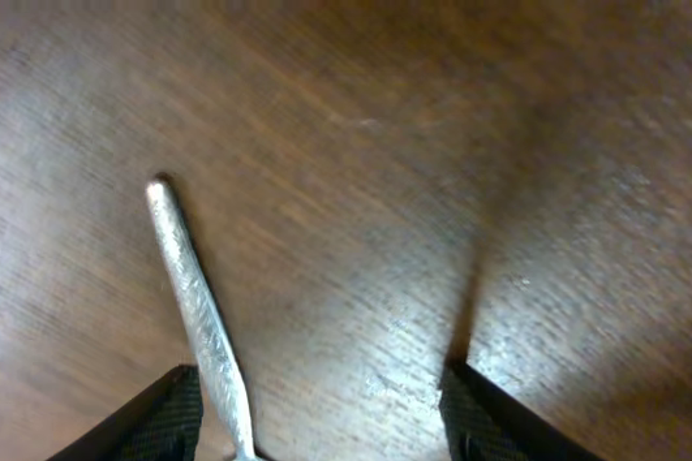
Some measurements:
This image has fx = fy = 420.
Relative to my fingers, the metal utensil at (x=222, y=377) is on my left.
